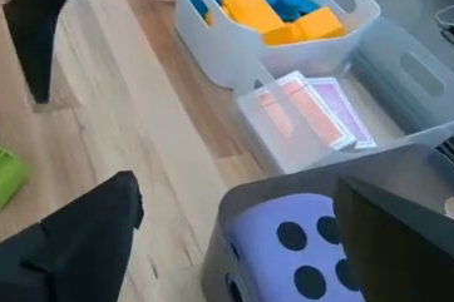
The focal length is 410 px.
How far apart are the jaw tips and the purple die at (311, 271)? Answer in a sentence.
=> The straight-line distance between the gripper tips and the purple die at (311, 271) is 0.127 metres.
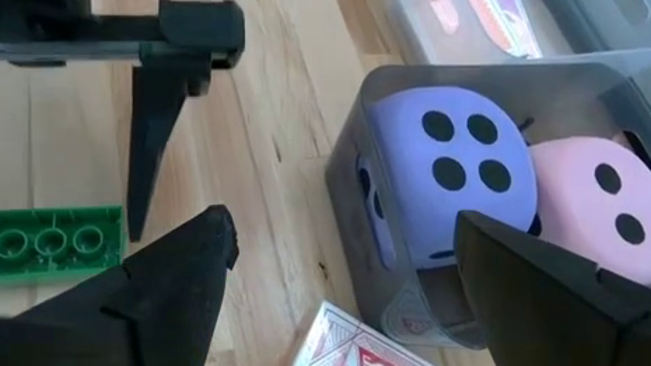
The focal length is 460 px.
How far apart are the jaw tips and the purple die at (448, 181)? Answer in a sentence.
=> The straight-line distance between the gripper tips and the purple die at (448, 181) is 0.116 metres.
